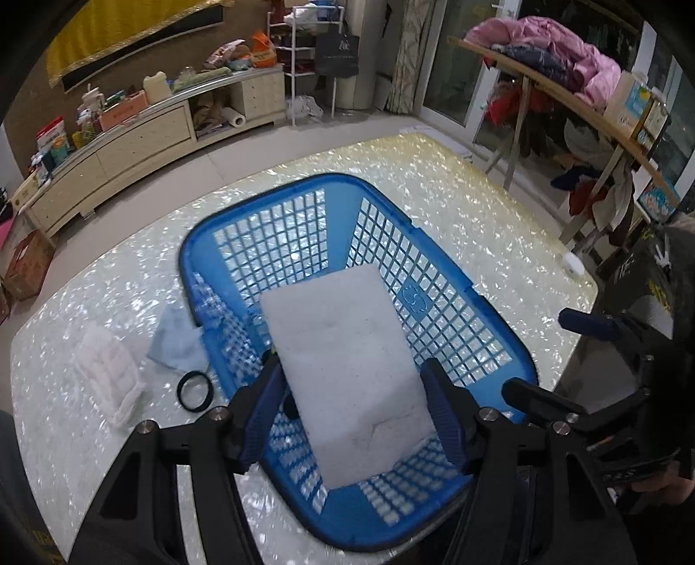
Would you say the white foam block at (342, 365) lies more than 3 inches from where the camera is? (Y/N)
Y
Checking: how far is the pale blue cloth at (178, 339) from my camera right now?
Around 26.2 centimetres.
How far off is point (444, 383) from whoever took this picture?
9.1 centimetres, roughly.
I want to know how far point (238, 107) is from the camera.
It's about 124.8 centimetres away.
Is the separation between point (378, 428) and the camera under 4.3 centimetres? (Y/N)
N
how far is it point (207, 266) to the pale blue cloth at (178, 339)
roughly 12.7 centimetres
